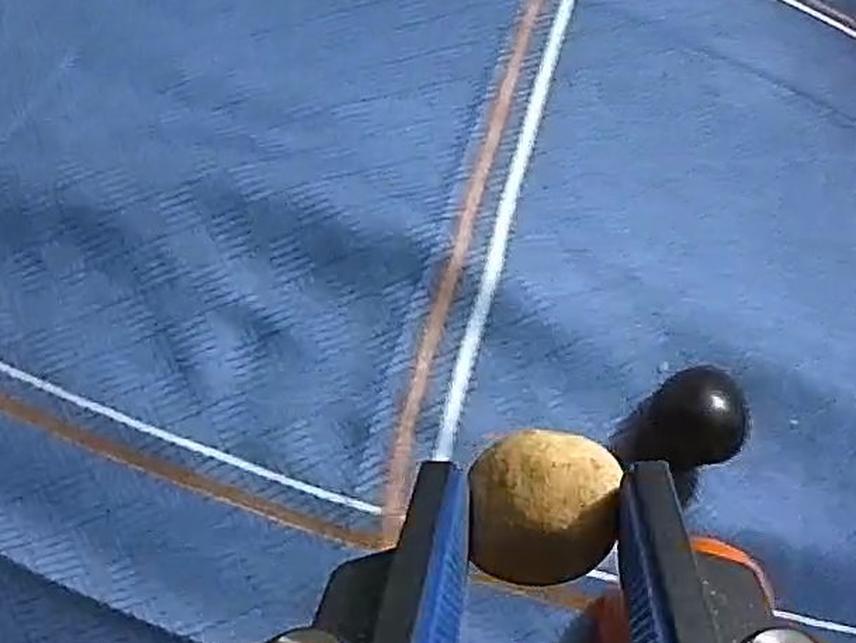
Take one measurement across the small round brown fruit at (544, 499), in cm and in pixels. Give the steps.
True span ≈ 2.2 cm
Edge pixels: (544, 431), (544, 584)
Apparent span = 584 - 431 = 153 px
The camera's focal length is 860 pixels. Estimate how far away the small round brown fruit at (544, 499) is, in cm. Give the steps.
Depth = focal length · true span / apparent span = 860 · 2.2 / 153 = 12.4 cm
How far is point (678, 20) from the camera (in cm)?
28.0
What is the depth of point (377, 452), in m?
0.193
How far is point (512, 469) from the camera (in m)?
0.119
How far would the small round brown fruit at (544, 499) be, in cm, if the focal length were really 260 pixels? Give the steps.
Depth = focal length · true span / apparent span = 260 · 2.2 / 153 = 3.7 cm
